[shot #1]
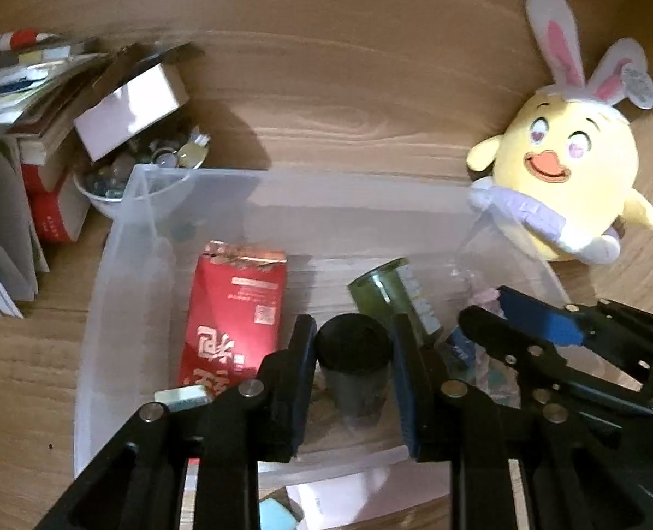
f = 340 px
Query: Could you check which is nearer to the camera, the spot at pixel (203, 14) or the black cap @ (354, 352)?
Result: The black cap @ (354, 352).
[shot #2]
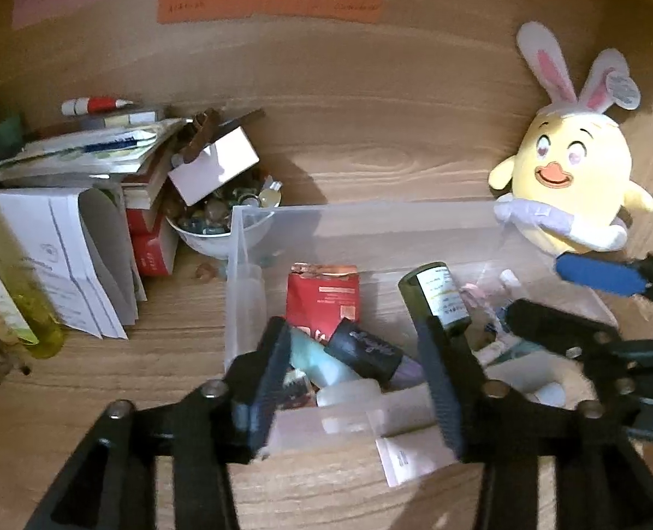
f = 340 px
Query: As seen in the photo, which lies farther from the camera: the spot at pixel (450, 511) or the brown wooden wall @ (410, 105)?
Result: The brown wooden wall @ (410, 105).
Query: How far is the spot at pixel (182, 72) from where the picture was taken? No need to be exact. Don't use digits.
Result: Twenty-five centimetres.
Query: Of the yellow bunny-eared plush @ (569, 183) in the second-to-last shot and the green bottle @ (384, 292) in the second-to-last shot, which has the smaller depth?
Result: The green bottle.
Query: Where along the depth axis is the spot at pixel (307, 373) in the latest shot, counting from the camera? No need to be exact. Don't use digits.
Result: Twenty centimetres.
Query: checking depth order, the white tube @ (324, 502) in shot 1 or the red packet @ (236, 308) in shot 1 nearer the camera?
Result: The white tube.
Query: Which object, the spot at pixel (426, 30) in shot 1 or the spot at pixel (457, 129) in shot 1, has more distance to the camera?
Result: The spot at pixel (457, 129) in shot 1.
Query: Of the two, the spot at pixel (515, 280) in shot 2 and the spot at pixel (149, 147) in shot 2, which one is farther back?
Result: The spot at pixel (515, 280) in shot 2.
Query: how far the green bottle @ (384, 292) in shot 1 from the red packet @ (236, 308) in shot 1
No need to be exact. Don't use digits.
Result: Eight centimetres.
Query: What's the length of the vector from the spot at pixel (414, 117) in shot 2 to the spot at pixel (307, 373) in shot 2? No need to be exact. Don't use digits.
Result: Twenty-eight centimetres.
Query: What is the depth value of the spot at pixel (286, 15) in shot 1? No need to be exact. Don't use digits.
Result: Twenty centimetres.
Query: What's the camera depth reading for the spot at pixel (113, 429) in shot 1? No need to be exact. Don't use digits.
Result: Ten centimetres.
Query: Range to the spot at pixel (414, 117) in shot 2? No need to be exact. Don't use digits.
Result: Thirty-three centimetres.
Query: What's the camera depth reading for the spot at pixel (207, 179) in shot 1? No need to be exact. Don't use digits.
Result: Eighteen centimetres.
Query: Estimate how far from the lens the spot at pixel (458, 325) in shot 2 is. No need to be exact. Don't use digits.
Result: Twenty-two centimetres.
